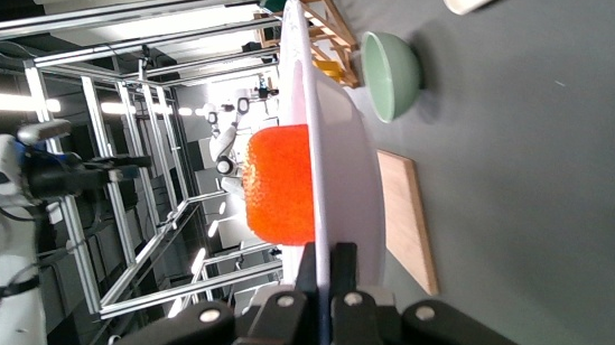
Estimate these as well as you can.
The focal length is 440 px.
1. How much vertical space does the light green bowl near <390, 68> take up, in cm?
around 5.7 centimeters
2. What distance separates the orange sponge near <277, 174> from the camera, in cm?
around 19.5 centimeters
